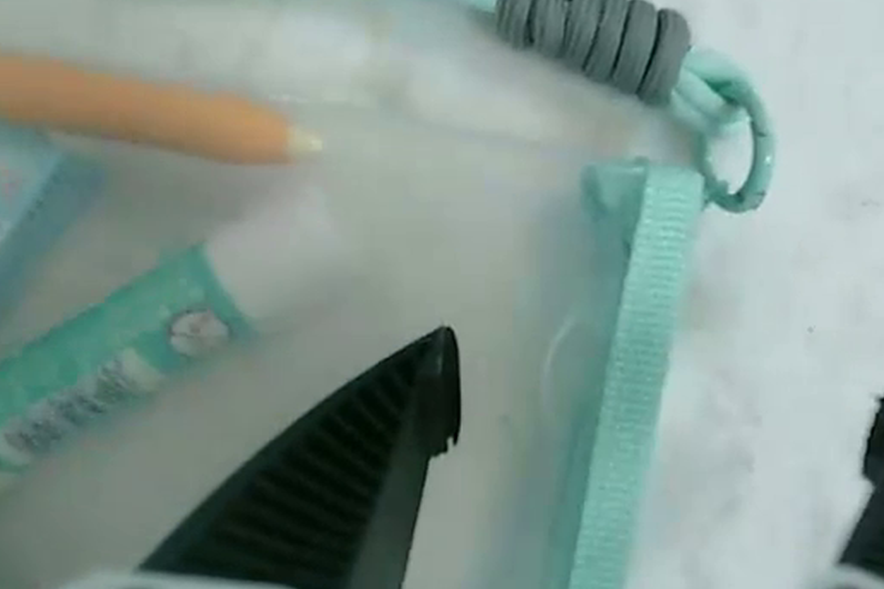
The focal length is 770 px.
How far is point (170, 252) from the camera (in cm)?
14.6
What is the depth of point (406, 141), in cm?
14.8
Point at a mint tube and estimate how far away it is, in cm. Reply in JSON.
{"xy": [96, 370], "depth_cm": 13.5}
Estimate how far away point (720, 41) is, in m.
0.151
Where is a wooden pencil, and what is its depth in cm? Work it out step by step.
Location: (110, 108)
Edges: (121, 141), (133, 77)
Size in pixels = √((133 − 121)² + (141 − 77)²) = 65 px
Physical size ≈ 1.2 cm
Depth = focal length × physical size ÷ size in pixels = 770 × 1.2 ÷ 65 = 14.2 cm
